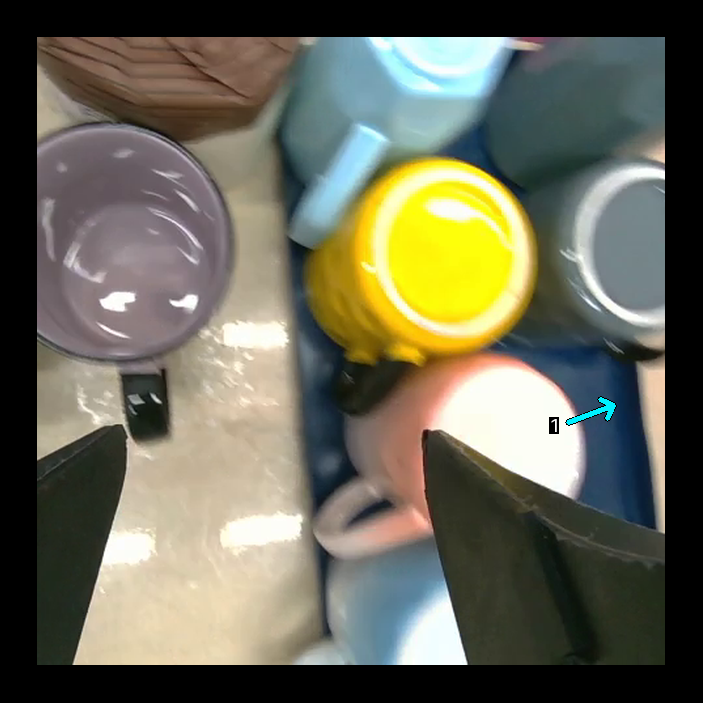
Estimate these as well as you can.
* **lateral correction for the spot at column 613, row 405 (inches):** 8.2 to the right
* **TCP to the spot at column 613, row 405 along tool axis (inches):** 4.3
